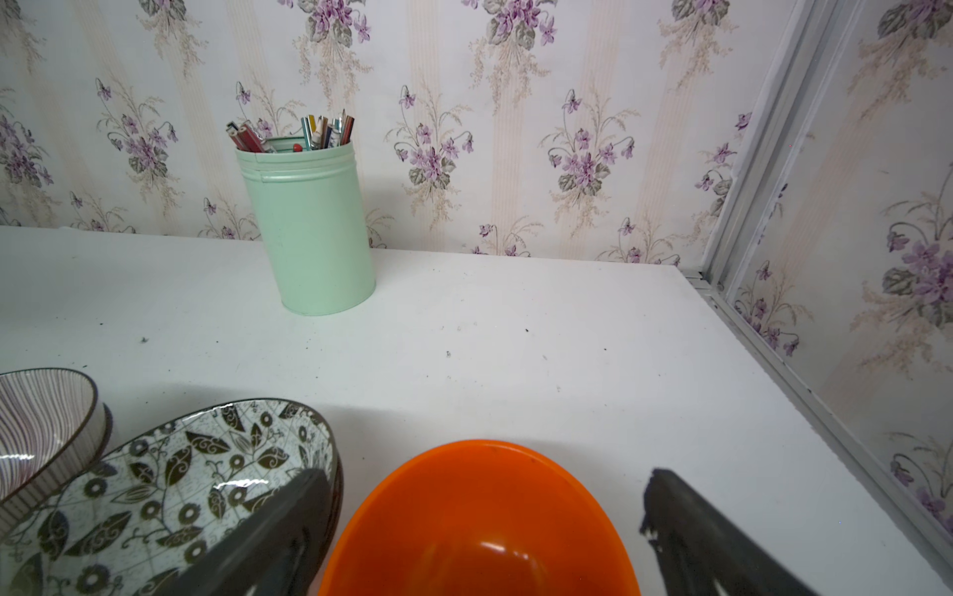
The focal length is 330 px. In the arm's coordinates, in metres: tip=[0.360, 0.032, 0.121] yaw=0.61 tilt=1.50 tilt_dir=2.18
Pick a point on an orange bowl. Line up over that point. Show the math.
Orange bowl: pixel (481, 520)
Going straight down, the gripper lands: below the picture
Offset right in the picture ~ 0.002 m
Offset up in the picture ~ 0.035 m
Picture right, in the arm's axes = (cos(yaw), sin(yaw)) = (cos(0.61), sin(0.61)) = (0.820, 0.573)
Picture up, in the arm's axes = (-sin(yaw), cos(yaw)) = (-0.573, 0.820)
Move = offset right * picture right + offset up * picture up = 0.002 * (0.820, 0.573) + 0.035 * (-0.573, 0.820) = (-0.018, 0.030) m
Target = tip + move = (0.360, 0.032) + (-0.018, 0.030) = (0.342, 0.062) m
Length of the move = sqrt((-0.018)**2 + 0.030**2) = 0.035 m
Lined up to begin with (within 0.02 m)? 0.035 >= 0.02, so no
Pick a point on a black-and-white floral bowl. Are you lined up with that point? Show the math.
Black-and-white floral bowl: pixel (114, 537)
Going straight down, the gripper lands: below the picture
Offset right in the picture ~ -0.162 m
Offset up in the picture ~ 0.021 m
Picture right, in the arm's axes = (cos(yaw), sin(yaw)) = (cos(0.61), sin(0.61)) = (0.820, 0.573)
Picture up, in the arm's axes = (-sin(yaw), cos(yaw)) = (-0.573, 0.820)
Move = offset right * picture right + offset up * picture up = -0.162 * (0.820, 0.573) + 0.021 * (-0.573, 0.820) = (-0.145, -0.076) m
Target = tip + move = (0.360, 0.032) + (-0.145, -0.076) = (0.215, -0.044) m
Length of the move = sqrt((-0.145)**2 + (-0.076)**2) = 0.164 m
Lined up (within 0.02 m)? 0.164 >= 0.02, so no
